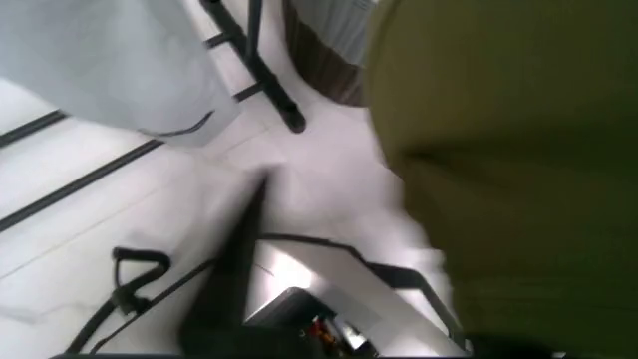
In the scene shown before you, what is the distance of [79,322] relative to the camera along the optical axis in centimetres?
59.8

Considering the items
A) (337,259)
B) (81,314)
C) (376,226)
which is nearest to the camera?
(337,259)

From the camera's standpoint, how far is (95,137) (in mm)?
662

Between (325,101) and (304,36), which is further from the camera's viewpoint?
(325,101)

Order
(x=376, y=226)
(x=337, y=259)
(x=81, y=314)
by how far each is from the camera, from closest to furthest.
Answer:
(x=337, y=259), (x=81, y=314), (x=376, y=226)

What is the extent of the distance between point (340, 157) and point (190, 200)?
349 mm

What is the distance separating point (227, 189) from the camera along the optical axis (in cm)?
70.5

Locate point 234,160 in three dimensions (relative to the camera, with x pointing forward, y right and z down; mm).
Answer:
(720, -178, -47)

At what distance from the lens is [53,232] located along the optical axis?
0.615 meters

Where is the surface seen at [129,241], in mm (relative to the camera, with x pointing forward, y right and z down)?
(642, -369, 120)

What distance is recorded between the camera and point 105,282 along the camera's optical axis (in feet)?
2.032

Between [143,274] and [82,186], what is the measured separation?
0.703 feet

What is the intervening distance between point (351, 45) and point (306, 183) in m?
0.309

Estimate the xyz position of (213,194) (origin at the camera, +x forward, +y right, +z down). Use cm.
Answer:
(69.7, -21.7, 3.0)

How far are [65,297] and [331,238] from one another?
52.6 centimetres

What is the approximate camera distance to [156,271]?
2.010ft

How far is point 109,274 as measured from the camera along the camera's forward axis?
62.3 centimetres

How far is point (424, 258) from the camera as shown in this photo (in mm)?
774

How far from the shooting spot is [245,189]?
0.711 meters

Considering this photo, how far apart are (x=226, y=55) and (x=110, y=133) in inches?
12.02

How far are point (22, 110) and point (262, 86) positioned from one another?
47.7 cm

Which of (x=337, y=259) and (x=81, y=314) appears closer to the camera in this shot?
(x=337, y=259)
